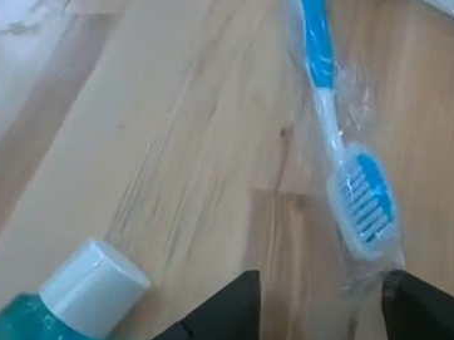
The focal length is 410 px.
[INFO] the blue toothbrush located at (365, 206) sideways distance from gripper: Right 11 millimetres
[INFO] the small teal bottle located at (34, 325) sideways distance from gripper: Left 76 millimetres
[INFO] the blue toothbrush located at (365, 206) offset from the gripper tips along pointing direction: 7 millimetres
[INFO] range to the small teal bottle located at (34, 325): 105 millimetres
